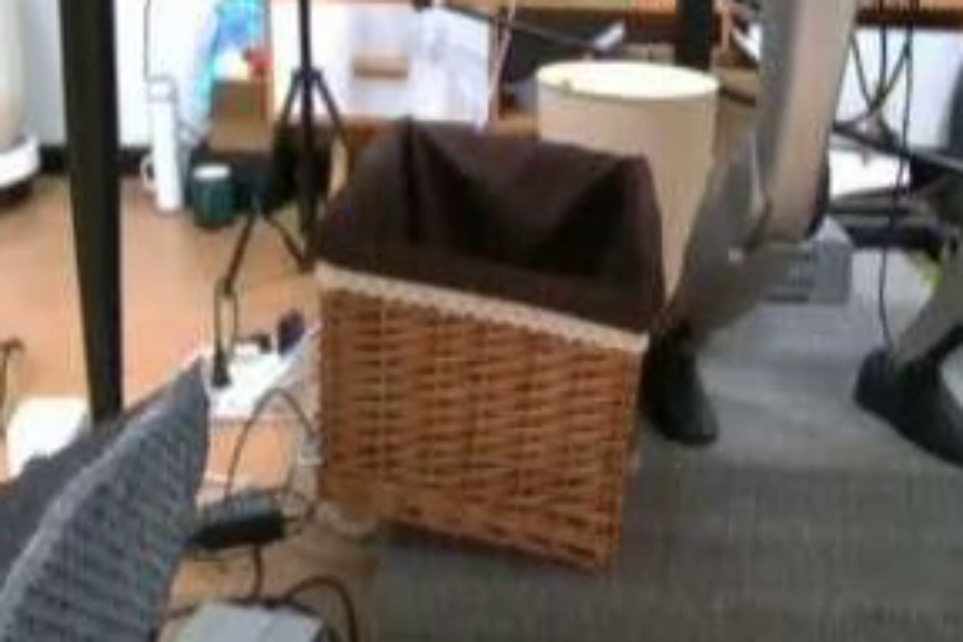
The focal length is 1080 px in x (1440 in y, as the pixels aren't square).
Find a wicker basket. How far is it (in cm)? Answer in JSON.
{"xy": [476, 412], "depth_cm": 100.4}
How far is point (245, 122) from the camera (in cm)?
236.4
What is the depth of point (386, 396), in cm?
100.5
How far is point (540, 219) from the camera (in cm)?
133.7
